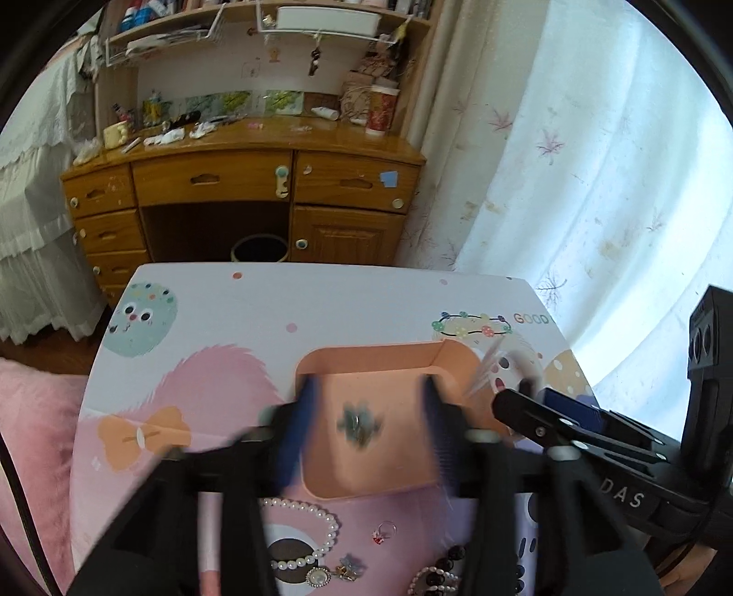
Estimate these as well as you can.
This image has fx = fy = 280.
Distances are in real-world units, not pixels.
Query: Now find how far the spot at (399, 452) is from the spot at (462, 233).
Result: Approx. 51.3 centimetres.
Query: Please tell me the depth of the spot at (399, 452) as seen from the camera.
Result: Approx. 22.9 centimetres.
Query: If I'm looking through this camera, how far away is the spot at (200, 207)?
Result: Approx. 96.0 centimetres.
